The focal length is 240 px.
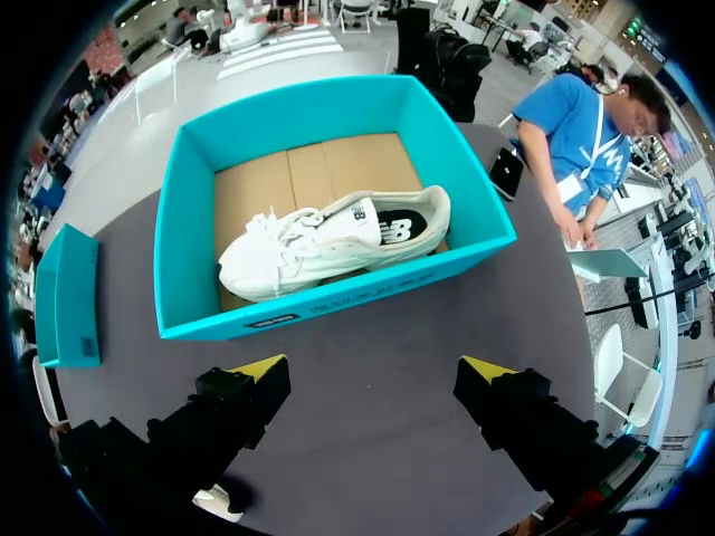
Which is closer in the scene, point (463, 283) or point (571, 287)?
point (463, 283)

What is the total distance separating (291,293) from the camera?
0.252 m

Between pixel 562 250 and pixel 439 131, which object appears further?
pixel 562 250

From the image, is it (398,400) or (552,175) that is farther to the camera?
(552,175)

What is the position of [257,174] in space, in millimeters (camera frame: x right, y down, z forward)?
(-198, -169, 338)

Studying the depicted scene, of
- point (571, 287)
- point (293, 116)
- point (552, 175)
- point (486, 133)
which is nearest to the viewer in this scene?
point (293, 116)

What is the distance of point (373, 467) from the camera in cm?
25.9

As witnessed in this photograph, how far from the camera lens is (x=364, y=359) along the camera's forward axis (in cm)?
30.0

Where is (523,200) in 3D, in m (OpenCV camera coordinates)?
(0.317, -0.157, 0.411)

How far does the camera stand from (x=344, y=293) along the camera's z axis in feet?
0.624

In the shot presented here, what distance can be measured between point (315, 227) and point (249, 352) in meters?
0.197

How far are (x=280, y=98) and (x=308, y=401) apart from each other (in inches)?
16.83

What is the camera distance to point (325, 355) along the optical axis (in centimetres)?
29.5

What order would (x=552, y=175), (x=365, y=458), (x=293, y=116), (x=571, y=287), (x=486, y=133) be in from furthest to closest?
1. (x=552, y=175)
2. (x=486, y=133)
3. (x=571, y=287)
4. (x=293, y=116)
5. (x=365, y=458)

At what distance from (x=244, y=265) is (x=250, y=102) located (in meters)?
0.234

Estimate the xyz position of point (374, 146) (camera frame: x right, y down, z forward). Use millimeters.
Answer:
(1, -230, 380)

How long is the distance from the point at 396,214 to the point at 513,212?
0.891 feet

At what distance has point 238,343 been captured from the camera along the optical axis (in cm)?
28.2

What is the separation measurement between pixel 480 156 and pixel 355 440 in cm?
57.2

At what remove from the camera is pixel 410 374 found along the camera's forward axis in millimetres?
302

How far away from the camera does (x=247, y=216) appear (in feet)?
1.052

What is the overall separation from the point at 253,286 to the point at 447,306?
0.262 meters

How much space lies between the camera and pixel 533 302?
1.158ft
